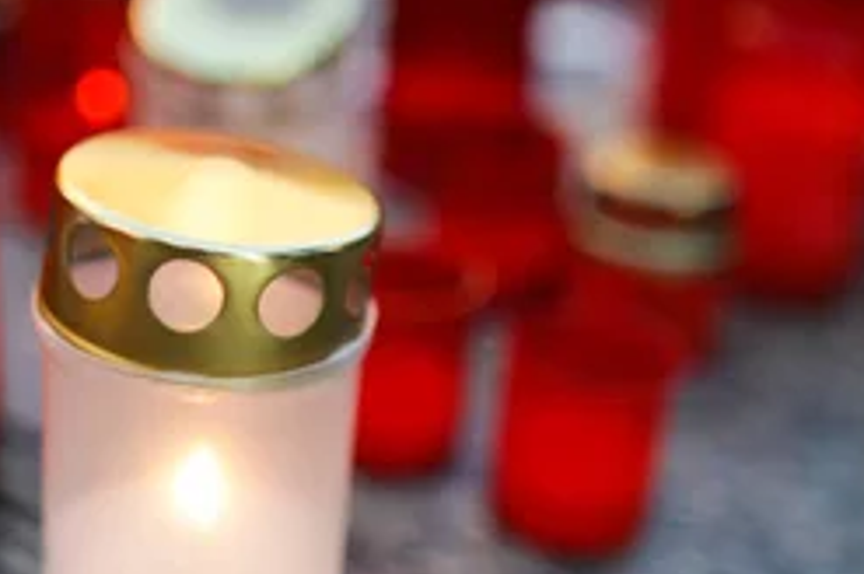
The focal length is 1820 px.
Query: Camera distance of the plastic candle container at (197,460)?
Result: ~13.8 in
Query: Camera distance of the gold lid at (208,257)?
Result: ~12.7 in
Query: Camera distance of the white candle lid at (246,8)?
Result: ~20.8 in
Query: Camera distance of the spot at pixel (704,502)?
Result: ~19.6 in
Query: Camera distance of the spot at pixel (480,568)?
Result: ~18.3 in
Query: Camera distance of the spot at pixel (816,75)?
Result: ~23.0 in
